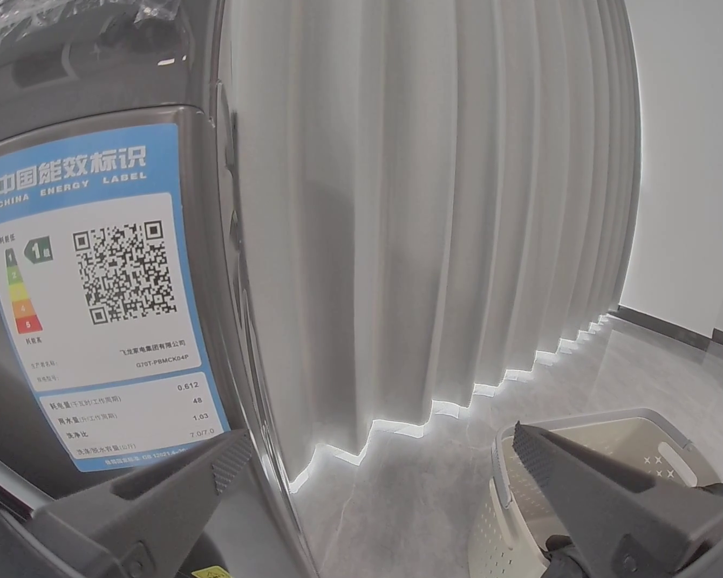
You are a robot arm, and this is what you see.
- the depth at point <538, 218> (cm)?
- 87 cm
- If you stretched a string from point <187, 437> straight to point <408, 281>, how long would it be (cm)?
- 64 cm
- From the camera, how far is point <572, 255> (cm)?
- 101 cm
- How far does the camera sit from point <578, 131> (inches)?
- 34 in
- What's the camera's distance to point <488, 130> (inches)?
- 25 in
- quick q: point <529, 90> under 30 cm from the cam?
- no
